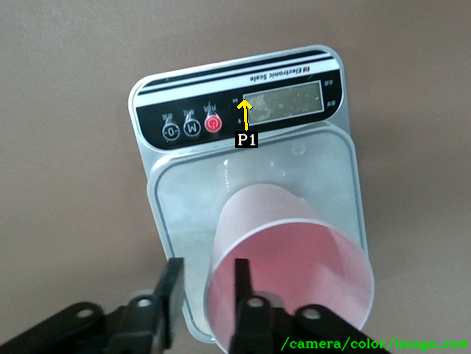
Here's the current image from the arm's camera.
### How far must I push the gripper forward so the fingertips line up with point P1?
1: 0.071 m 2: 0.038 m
1

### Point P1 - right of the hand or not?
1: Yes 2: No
1

